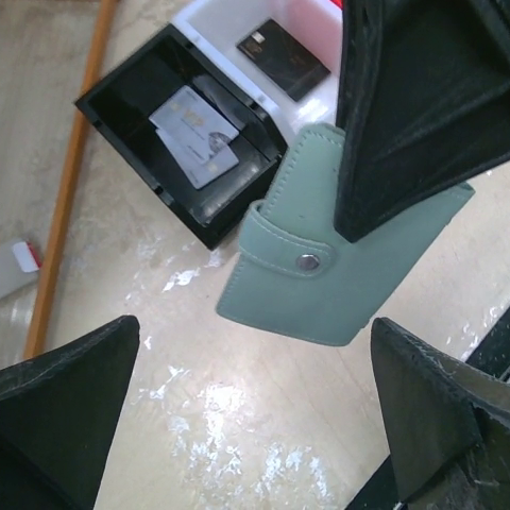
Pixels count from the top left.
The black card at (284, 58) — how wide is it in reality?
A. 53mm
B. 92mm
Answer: A
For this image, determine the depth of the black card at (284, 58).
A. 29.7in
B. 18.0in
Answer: B
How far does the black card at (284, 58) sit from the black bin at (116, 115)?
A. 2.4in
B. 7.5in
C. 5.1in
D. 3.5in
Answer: B
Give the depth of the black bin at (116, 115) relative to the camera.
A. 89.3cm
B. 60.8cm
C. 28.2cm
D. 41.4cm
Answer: D
